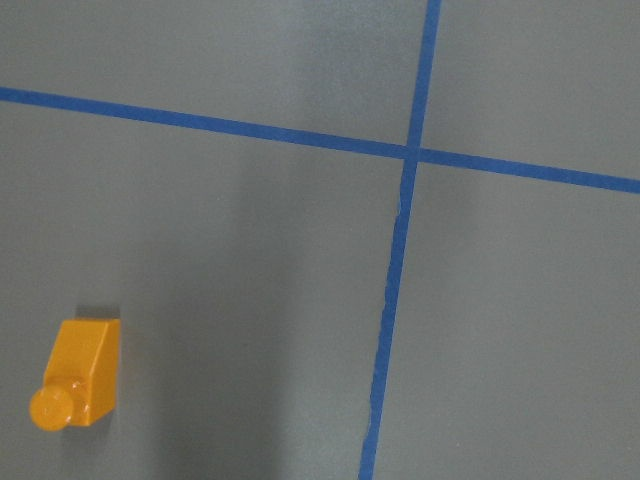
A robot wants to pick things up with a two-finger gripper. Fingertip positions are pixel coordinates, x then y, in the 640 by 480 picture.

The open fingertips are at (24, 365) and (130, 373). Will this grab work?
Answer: Yes

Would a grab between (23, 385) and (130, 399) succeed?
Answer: Yes

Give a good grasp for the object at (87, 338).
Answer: [[36, 369], [117, 371]]

